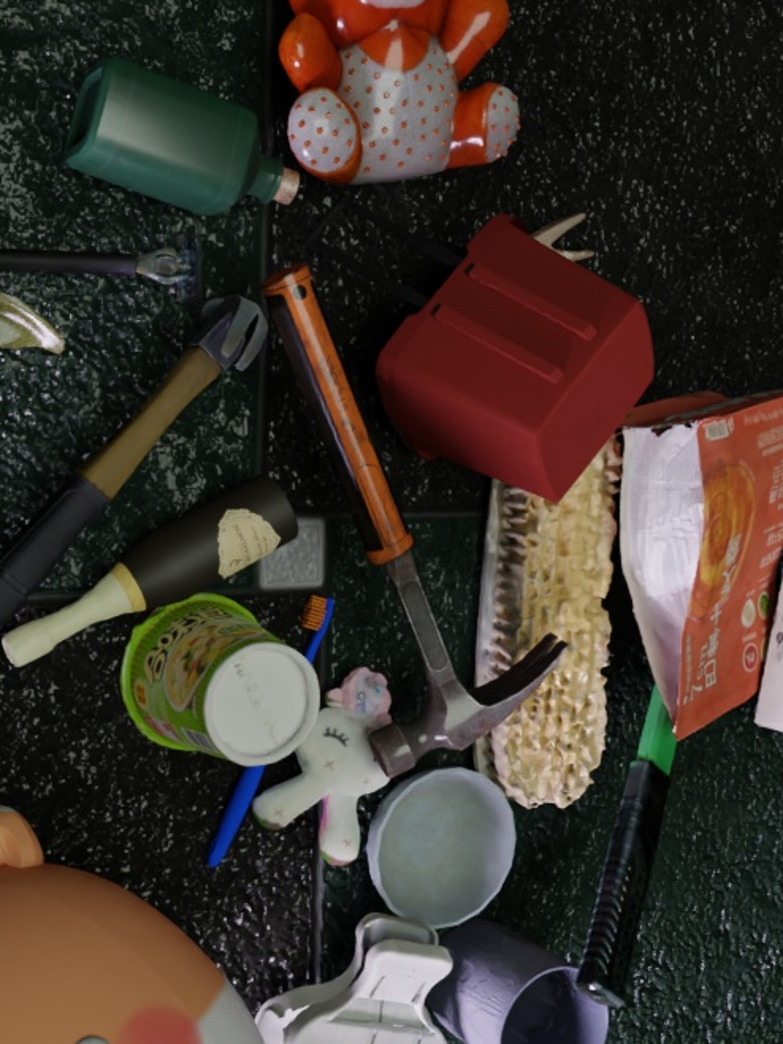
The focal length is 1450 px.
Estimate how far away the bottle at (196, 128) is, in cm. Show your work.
Opposite edges: (74, 107), (299, 188)
Real size ≈ 13.8 cm
Size in pixels = √((299 - 74)² + (188 - 107)²) = 239 px
Depth = focal length × real size / size in pixels = 1450 × 13.8 / 239 = 83.7 cm
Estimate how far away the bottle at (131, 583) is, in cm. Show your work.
Opposite edges: (3, 652), (288, 501)
Real size ≈ 18.9 cm
Size in pixels = √((288 - 3)² + (652 - 501)²) = 323 px
Depth = focal length × real size / size in pixels = 1450 × 18.9 / 323 = 84.8 cm
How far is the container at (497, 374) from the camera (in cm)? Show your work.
Opposite edges: (568, 259), (435, 458)
Real size ≈ 15.1 cm
Size in pixels = √((568 - 435)² + (458 - 259)²) = 239 px
Depth = focal length × real size / size in pixels = 1450 × 15.1 / 239 = 91.6 cm
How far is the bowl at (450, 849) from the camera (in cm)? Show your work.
Opposite edges: (441, 768), (441, 930)
Real size ≈ 10.7 cm
Size in pixels = 930 - 768 = 162 px
Depth = focal length × real size / size in pixels = 1450 × 10.7 / 162 = 95.8 cm
